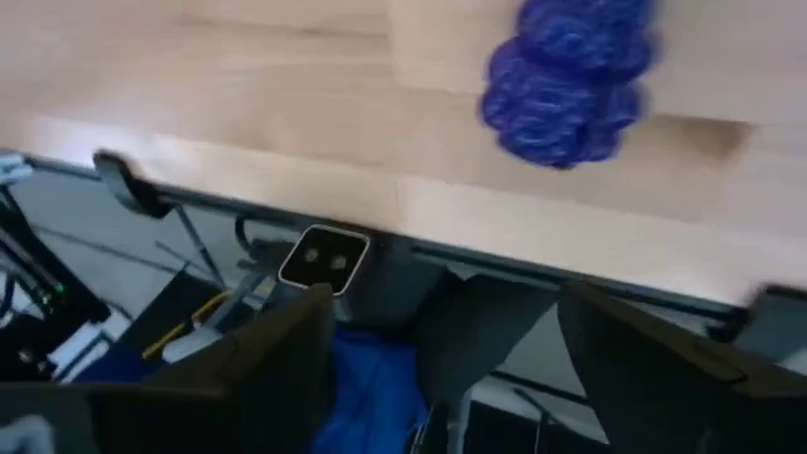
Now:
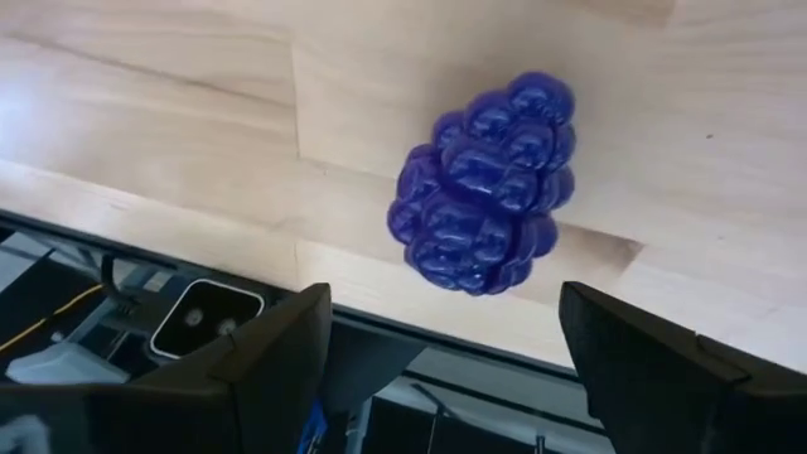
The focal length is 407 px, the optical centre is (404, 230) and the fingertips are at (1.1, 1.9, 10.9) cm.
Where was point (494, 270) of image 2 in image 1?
[585, 130]
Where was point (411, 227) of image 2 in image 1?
[503, 111]
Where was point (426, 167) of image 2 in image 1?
[512, 48]
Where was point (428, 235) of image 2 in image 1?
[520, 108]
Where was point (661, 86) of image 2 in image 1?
out of view
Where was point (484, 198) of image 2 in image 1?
[571, 62]
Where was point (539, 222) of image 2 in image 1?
[628, 81]
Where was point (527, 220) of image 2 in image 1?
[616, 81]
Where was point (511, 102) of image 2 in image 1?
out of view
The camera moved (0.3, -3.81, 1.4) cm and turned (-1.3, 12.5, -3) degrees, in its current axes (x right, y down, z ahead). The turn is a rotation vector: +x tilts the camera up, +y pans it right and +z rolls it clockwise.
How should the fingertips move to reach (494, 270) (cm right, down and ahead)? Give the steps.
In image 1: (585, 130)
Lens distortion: small
With the camera's turn undone = (585, 130) rotated by (1.3, -12.5, 3) degrees = (492, 134)
Shift in y = 134 - 270 = -136 px
Pixels from centre = 134 - 230 = -96 px
Depth = (focal length * move down - pixels from centre * move ahead) / shift = (407 * (-3.81) - (-96) * 1.4) / (-136) = (-1550.67 - (-134.4)) / (-136) = -1416.27 / (-136) = 10.4 cm
Right of the camera = (x - centre x) * depth / focal length = (494 - 404) * 10.4 / 407 = 2.3 cm
Down from the camera = (y - centre y) * depth / focal length = (270 - 230) * 10.4 / 407 = 1.0 cm
Offset = (right, down, depth) - fingertips = (2.3, 1.0, 10.4) - (1.1, 1.9, 10.9) = (1.2, -0.9, -0.5) cm
If I closed now, would that point be between the fingertips? yes
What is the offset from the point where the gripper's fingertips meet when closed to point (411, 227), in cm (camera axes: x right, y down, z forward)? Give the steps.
In image 1: (503, 111)
Lens distortion: small
With the camera's turn undone = (503, 111) rotated by (1.3, -12.5, 3) degrees = (419, 108)
Shift in y = 108 - 227 = -119 px
Pixels from centre = 108 - 230 = -122 px
Depth = (focal length * move down - pixels from centre * move ahead) / shift = (407 * (-3.81) - (-122) * 1.4) / (-119) = (-1550.67 - (-170.8)) / (-119) = -1379.87 / (-119) = 11.6 cm
Right of the camera = (x - centre x) * depth / focal length = (411 - 404) * 11.6 / 407 = 0.2 cm
Down from the camera = (y - centre y) * depth / focal length = (227 - 230) * 11.6 / 407 = -0.1 cm
Offset = (right, down, depth) - fingertips = (0.2, -0.1, 11.6) - (1.1, 1.9, 10.9) = (-0.9, -2.0, 0.7) cm
If I closed now, would that point be between the fingertips? maybe
